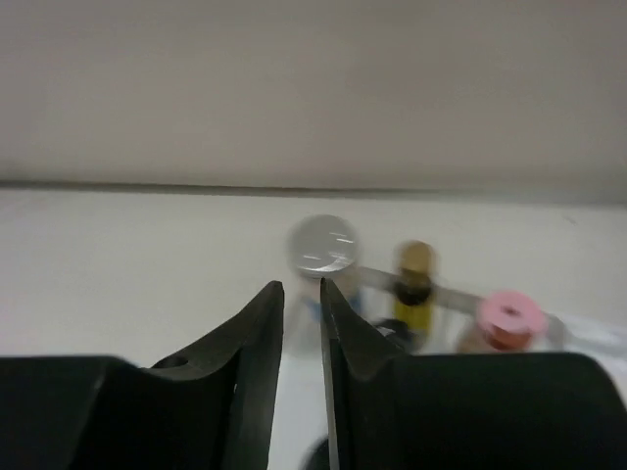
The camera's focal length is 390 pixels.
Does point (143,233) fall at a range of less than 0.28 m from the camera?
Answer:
nope
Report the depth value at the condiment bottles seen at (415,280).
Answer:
0.303 m
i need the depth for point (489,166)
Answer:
0.487 m
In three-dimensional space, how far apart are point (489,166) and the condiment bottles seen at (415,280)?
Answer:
0.263 m
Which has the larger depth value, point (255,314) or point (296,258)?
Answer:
point (296,258)
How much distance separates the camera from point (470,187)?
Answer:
0.519 m
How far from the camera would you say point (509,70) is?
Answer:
0.385 m
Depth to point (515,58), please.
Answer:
0.375 m
